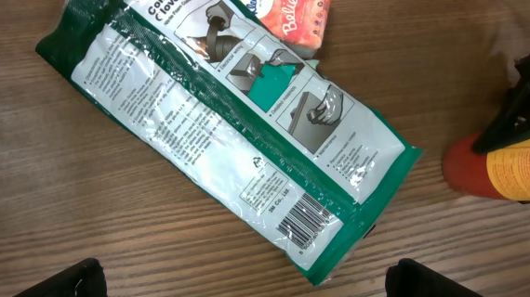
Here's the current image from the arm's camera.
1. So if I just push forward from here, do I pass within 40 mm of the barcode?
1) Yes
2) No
2
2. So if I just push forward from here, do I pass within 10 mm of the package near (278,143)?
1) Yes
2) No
2
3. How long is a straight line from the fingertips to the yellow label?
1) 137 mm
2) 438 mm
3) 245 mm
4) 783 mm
3
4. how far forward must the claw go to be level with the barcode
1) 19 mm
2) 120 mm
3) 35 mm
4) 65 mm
2
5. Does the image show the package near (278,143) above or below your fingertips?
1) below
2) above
2
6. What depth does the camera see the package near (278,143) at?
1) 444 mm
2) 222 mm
2
